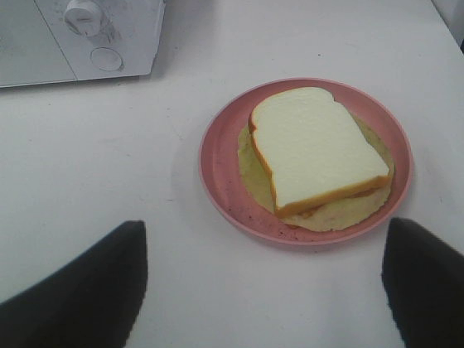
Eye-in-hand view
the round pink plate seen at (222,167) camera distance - 429 mm
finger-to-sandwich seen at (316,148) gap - 267 mm
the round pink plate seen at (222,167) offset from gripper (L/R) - 39 mm to the left
